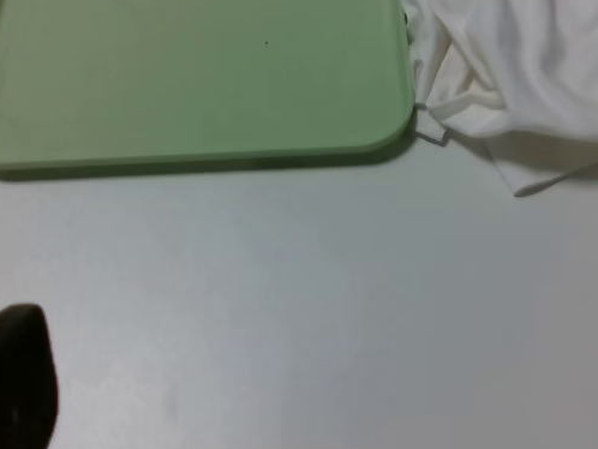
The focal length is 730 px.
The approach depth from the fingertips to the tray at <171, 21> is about 315 mm.
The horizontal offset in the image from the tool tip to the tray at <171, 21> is 90 mm left.
